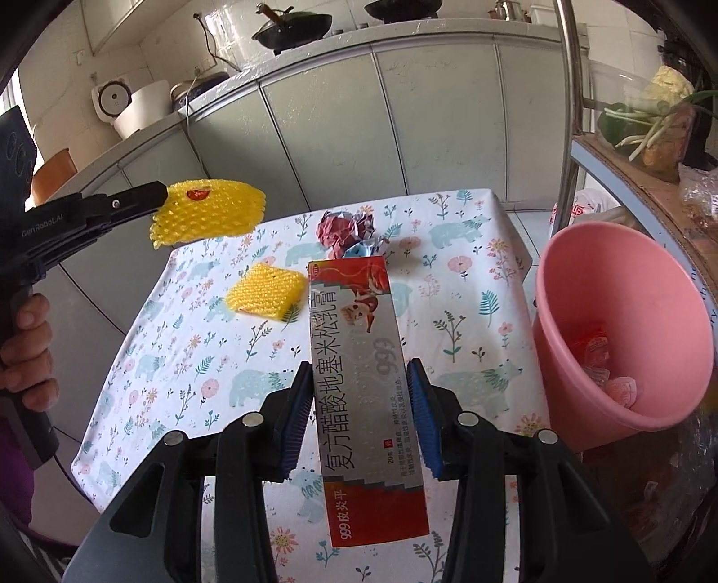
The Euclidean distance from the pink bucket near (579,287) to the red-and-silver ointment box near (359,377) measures 0.31m.
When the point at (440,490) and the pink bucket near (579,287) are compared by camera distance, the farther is the pink bucket near (579,287).
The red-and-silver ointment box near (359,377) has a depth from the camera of 0.11m.
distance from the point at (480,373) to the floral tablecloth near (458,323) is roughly 0.05m
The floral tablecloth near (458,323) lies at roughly 0.21m from the camera.
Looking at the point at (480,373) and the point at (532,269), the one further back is the point at (532,269).
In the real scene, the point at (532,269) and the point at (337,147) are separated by 0.80m, point to point.
